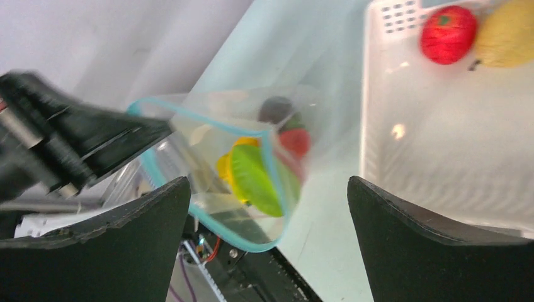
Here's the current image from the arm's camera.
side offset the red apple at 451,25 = 21.9cm to the right
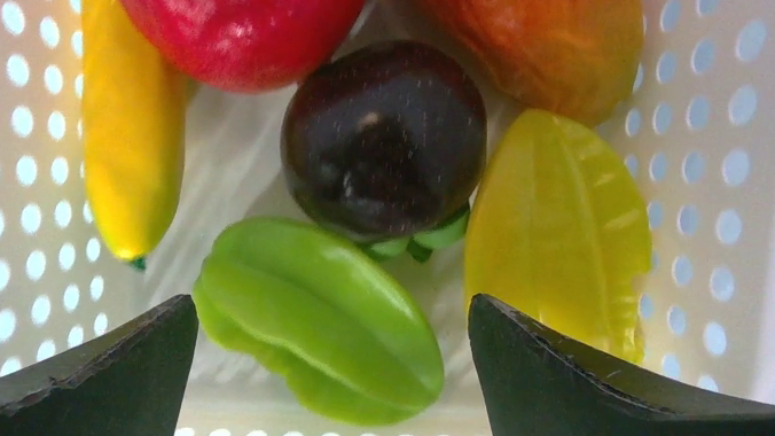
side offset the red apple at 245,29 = 2.2cm to the left
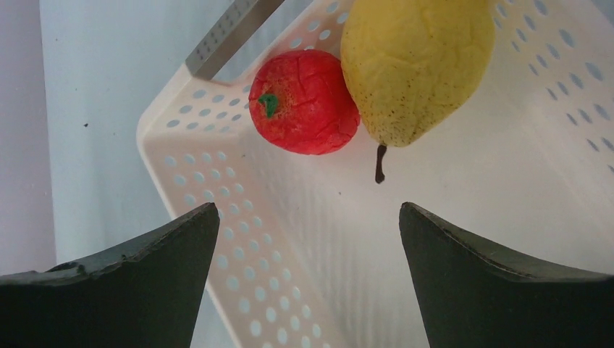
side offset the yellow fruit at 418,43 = 4.6cm to the right
